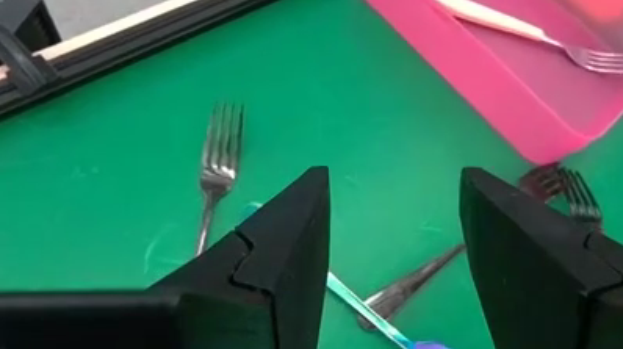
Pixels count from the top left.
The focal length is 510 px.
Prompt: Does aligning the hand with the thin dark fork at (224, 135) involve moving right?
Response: no

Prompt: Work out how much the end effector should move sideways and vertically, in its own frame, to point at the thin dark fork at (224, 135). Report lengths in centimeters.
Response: left by 10.1 centimeters / down by 9.1 centimeters

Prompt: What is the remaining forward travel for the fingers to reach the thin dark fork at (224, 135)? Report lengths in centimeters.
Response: 23.7 centimeters

